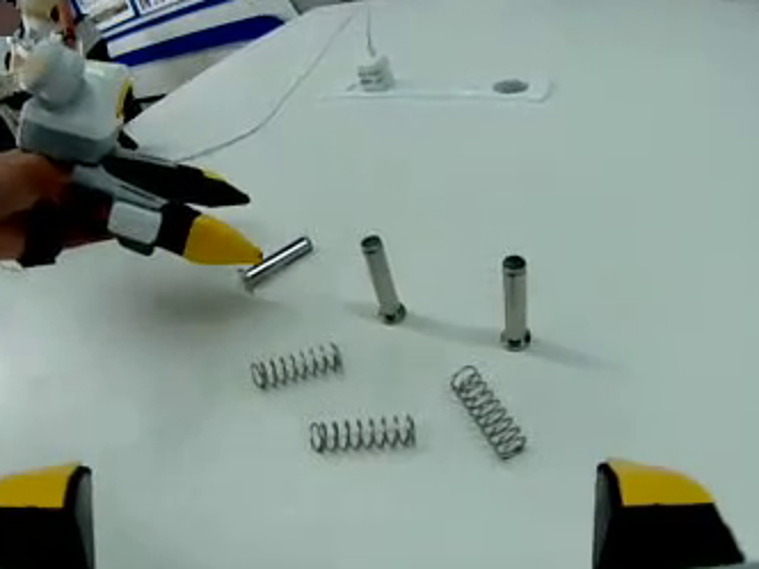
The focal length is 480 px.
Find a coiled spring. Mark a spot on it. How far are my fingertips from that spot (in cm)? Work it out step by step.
Where the fingertips would meet: at (359, 465), depth: about 12.5 cm
Coiled spring: at (277, 371), depth: about 27.5 cm
Forward = object depth - fingertip depth = 27.5 - 12.5 = 15.0 cm
Right of the fingertips: about -4.4 cm
Down from the fingertips: about 1.2 cm
Distance = sqrt(forward^2 + right^2 + down^2) = sqrt(15.0^2 + (-4.4)^2 + 1.2^2) = 15.7 cm
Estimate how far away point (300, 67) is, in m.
0.76
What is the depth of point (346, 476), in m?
0.21
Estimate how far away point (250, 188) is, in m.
0.47
